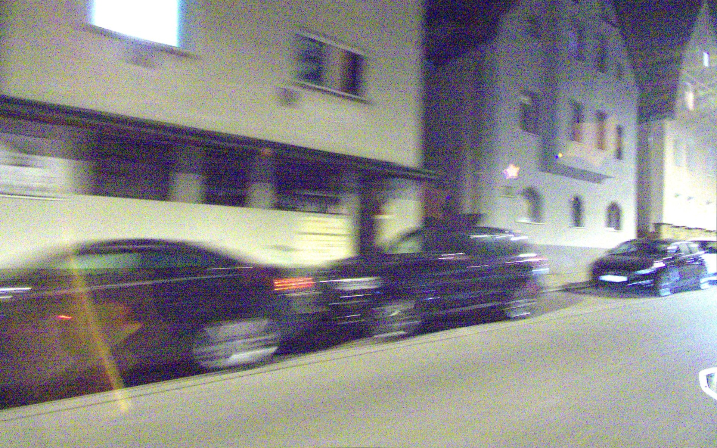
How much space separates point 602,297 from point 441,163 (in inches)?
280

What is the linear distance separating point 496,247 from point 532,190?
7.61m

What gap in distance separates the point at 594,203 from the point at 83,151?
56.4 feet

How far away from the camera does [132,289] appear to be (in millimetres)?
3714

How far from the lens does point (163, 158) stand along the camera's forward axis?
11.5 m

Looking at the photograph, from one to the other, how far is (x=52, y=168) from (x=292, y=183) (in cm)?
1013

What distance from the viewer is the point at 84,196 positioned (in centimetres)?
661

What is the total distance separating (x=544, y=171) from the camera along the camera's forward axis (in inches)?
536

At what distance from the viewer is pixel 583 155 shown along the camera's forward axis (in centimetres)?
1424

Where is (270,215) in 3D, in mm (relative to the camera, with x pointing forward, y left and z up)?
(8318, 2054, 244)

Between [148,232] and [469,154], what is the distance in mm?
10245

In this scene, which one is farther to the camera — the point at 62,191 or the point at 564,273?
the point at 564,273

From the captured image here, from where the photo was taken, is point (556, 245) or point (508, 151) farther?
point (556, 245)

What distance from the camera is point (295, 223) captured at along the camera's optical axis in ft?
28.3

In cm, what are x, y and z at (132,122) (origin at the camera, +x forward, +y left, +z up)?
(630, 391, 172)

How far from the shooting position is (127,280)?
364 cm

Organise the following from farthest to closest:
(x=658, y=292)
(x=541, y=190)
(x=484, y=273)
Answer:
1. (x=541, y=190)
2. (x=658, y=292)
3. (x=484, y=273)

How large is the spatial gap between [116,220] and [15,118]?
2132 mm

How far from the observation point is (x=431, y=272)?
5731 mm

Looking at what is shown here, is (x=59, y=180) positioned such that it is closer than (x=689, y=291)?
Yes

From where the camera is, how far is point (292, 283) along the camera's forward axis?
15.5 ft

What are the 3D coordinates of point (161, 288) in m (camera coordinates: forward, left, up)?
(3.78, 2.05, -0.61)

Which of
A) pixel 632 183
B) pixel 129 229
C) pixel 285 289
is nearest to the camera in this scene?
pixel 285 289
